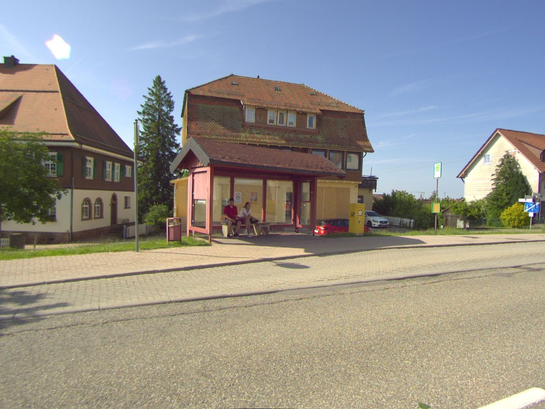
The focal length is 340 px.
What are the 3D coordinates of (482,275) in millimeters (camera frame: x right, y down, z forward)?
(4679, 1531, 7615)

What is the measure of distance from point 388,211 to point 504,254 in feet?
78.2

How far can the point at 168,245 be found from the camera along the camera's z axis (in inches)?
365

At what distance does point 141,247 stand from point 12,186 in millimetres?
17013

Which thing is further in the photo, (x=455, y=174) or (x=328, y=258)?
(x=455, y=174)

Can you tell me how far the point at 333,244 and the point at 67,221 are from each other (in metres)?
25.1

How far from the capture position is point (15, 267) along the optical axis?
6.42 meters

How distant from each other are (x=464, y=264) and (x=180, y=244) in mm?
7794

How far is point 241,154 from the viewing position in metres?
10.7

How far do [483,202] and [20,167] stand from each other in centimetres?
4697

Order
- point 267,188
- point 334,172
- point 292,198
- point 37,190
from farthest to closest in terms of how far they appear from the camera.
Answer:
point 267,188, point 37,190, point 292,198, point 334,172

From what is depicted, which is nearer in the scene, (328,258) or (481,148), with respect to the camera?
(328,258)

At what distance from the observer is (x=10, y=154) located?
20.2 m

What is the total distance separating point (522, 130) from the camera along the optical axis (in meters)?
44.0

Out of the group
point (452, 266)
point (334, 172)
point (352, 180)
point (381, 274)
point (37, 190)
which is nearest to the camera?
point (381, 274)

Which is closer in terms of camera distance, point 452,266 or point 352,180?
point 452,266

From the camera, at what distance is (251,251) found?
917 centimetres

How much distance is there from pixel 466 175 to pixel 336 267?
46.0 metres

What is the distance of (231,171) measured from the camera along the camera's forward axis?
12661mm

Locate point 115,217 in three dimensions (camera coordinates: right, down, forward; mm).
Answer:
(-17090, 1367, 36013)

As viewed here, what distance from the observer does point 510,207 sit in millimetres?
33954

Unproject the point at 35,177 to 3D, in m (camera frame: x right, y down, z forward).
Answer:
(-16.35, -1.77, 22.66)

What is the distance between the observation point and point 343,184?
29539 mm
